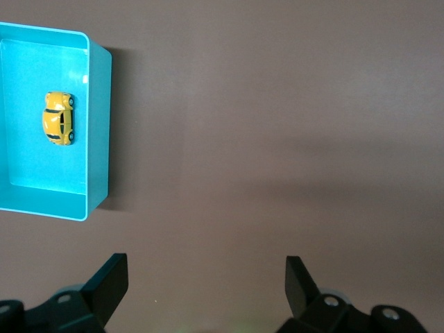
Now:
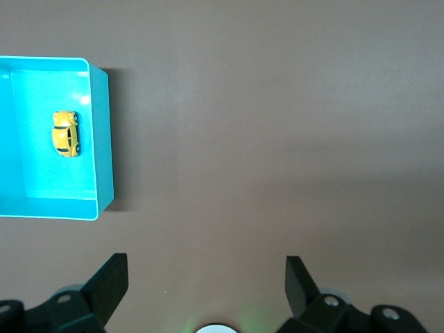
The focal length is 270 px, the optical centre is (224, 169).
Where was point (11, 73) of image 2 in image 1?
[1, 42]
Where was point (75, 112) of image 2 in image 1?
[71, 95]
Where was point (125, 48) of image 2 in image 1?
[134, 26]
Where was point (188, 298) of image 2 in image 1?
[180, 310]
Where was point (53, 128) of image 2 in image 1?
[44, 111]
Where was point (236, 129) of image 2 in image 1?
[252, 131]
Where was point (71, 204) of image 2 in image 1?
[59, 198]
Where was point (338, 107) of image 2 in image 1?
[370, 117]
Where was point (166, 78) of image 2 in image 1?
[177, 66]
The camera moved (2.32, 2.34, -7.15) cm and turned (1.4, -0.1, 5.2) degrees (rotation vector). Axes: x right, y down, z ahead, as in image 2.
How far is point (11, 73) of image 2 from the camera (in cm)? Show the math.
Match in image 1: (1, 42)
Lens distortion: small
Without the rotation = (1, 42) rotated by (-1.4, 0.1, -5.2) degrees = (-6, 70)
Parallax in x = -6 − 11 = -17 px
Pixels from centre = -6 − 224 = -230 px
Depth = (focal length × move right − pixels from centre × move ahead) / parallax = (270 × 2.32 − (-230) × (-7.15)) / (-17) = (626.4 − 1644.5) / (-17) = -1018.1 / (-17) = 59.9 cm
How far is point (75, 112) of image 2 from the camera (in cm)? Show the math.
Match in image 1: (71, 95)
Lens distortion: small
Without the rotation = (71, 95) rotated by (-1.4, 0.1, -5.2) degrees = (67, 116)
Parallax in x = 67 − 75 = -8 px, too small to triangulate
Depth ≈ 61.3 cm
